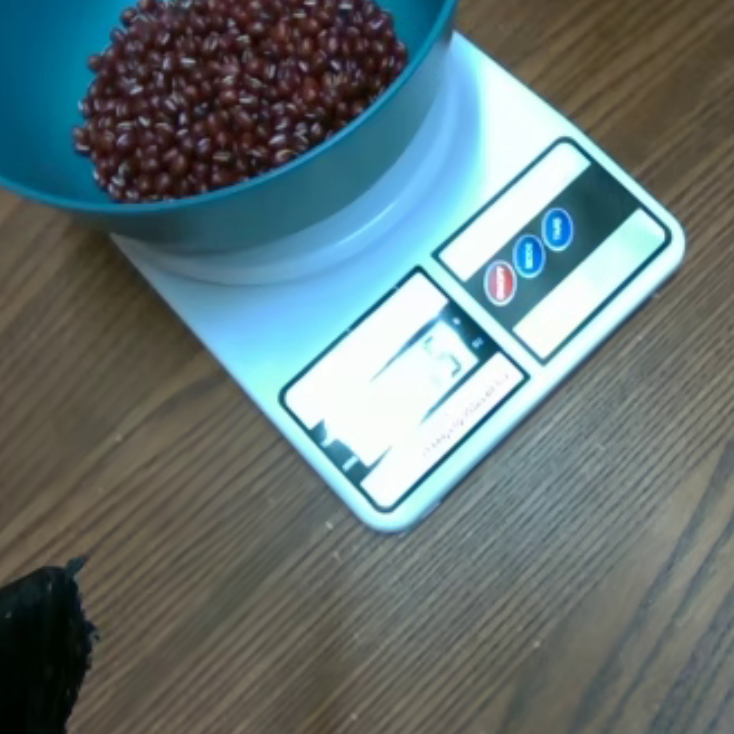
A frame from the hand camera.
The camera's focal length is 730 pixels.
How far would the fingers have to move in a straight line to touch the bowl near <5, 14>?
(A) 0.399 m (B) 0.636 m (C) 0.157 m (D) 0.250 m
D
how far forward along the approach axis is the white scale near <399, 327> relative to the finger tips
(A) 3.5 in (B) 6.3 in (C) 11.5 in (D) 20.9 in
B
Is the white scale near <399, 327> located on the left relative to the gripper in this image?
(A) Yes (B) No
A
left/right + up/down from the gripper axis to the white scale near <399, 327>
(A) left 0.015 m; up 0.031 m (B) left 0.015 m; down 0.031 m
B
